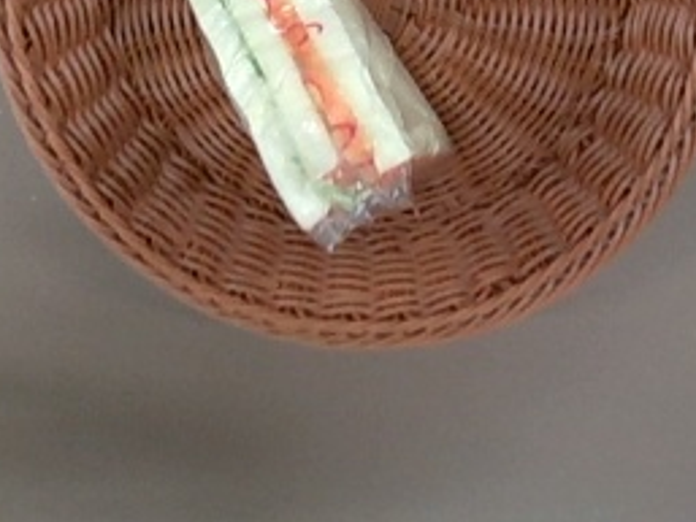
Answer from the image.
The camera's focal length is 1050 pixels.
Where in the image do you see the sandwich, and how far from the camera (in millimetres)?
(304, 79), 367 millimetres
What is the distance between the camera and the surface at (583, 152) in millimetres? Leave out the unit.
452
